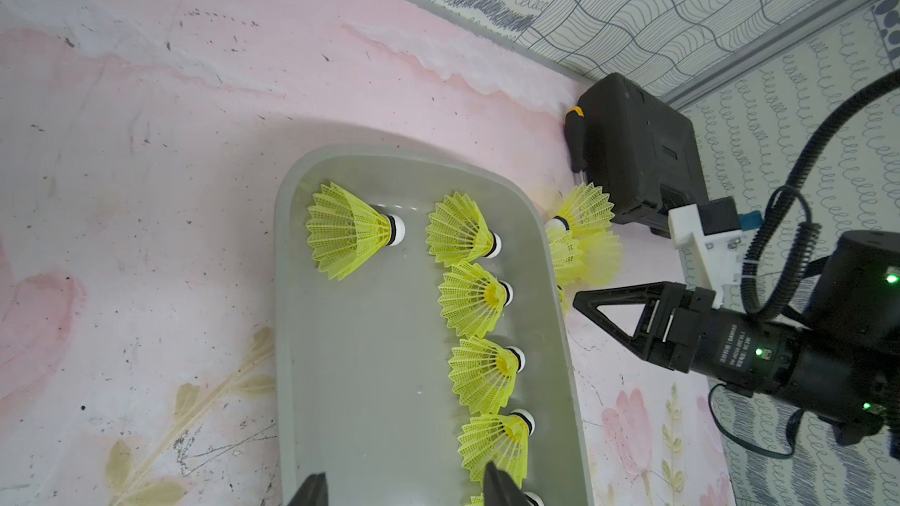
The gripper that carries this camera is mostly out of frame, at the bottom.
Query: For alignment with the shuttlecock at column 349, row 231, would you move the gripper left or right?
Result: left
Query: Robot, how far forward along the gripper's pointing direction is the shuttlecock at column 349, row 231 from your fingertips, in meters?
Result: The shuttlecock at column 349, row 231: 0.188 meters.
